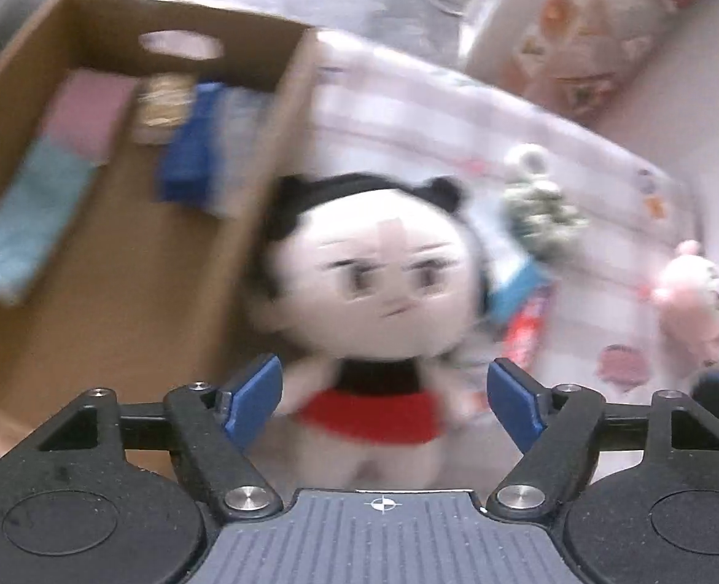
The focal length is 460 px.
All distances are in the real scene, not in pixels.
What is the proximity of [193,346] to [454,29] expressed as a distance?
3.793 feet

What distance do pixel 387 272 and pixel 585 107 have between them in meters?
0.664

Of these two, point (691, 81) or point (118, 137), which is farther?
point (691, 81)

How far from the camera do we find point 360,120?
0.423 metres

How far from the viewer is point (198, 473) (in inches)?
2.66

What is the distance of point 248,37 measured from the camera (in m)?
0.339

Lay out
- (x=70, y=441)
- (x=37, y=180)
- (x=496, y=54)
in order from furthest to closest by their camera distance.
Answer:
(x=496, y=54), (x=37, y=180), (x=70, y=441)

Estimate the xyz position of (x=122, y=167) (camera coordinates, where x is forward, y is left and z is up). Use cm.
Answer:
(36.8, 21.7, 10.9)

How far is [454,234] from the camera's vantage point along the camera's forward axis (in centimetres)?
29.9

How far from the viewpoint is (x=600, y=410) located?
8.2 centimetres

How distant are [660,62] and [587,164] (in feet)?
1.219

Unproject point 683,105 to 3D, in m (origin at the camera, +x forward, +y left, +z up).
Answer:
(0.528, -0.490, 0.275)

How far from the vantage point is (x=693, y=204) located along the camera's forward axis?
0.480 metres

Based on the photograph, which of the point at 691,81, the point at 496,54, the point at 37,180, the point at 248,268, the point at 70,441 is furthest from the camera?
the point at 496,54

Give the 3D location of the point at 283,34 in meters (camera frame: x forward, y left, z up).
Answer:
(0.329, 0.064, 0.207)

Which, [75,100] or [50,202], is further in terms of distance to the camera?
[75,100]

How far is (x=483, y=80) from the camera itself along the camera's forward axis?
1.003m

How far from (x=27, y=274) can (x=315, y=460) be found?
0.894 ft

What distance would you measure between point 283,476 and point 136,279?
7.55 inches

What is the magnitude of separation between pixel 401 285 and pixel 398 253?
0.019 m

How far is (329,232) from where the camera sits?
279mm

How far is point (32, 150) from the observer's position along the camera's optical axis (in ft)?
1.061

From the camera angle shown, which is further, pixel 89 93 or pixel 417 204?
pixel 89 93
